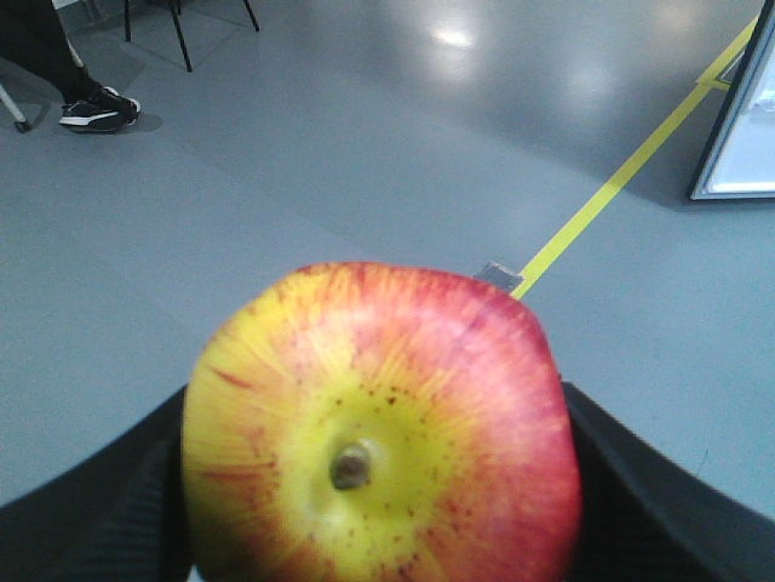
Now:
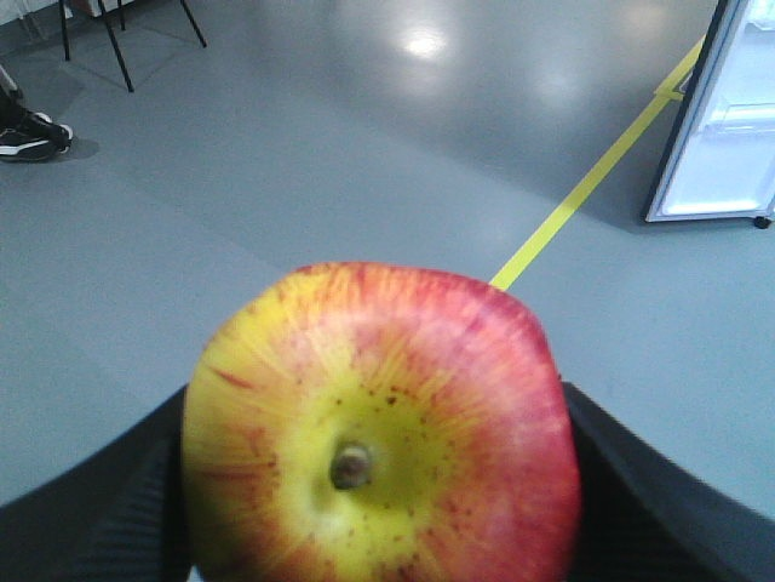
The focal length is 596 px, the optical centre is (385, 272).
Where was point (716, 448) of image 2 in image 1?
[759, 406]
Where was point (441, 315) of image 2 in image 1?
moved
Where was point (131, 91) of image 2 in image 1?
[189, 71]
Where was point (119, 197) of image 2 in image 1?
[182, 167]
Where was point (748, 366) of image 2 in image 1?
out of view
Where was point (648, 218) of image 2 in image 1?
[693, 196]
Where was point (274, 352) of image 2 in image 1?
moved
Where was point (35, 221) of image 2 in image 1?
[104, 187]
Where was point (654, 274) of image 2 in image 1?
[698, 249]
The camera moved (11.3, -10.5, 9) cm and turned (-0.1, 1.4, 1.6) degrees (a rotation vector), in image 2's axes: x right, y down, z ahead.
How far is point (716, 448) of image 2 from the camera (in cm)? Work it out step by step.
Match in image 1: (759, 406)
Lens distortion: small
Without the rotation = (759, 406) rotated by (0.1, -1.4, -1.6) degrees = (742, 393)
Parallax in y = 393 − 448 = -55 px
Pixels from centre = 393 − 272 = 121 px
Depth = (focal length × move down − pixels from centre × move ahead) ÷ parallax = (596 × (-10.5) − 121 × 9) ÷ (-55) = (-6258 − 1089) ÷ (-55) = -7347 ÷ (-55) = 133.6 cm
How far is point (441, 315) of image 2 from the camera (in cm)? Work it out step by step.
Match in image 1: it moved, so can't triangulate
Depth ≈ 9.9 cm
